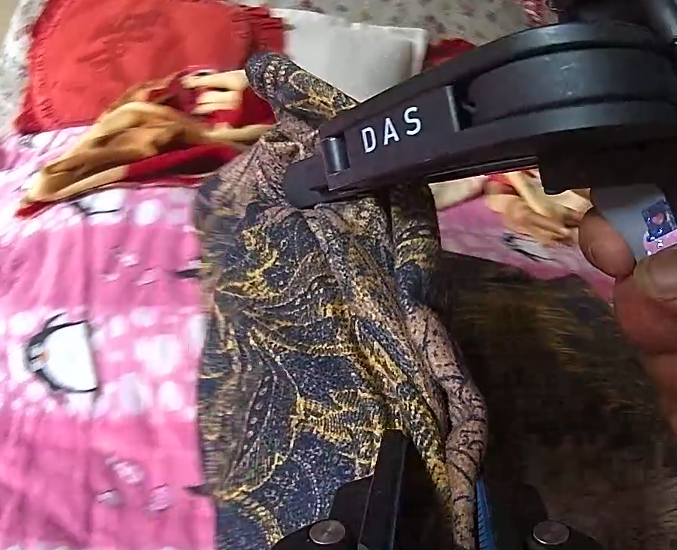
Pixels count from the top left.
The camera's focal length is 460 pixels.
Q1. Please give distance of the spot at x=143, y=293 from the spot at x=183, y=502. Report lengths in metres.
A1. roughly 0.125 m

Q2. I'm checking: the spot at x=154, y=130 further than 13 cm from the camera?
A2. Yes

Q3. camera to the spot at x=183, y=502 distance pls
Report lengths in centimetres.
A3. About 20.7 cm.

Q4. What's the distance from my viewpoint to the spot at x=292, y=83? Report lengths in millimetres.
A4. Roughly 169 mm.

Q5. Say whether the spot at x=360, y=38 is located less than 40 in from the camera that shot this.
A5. Yes

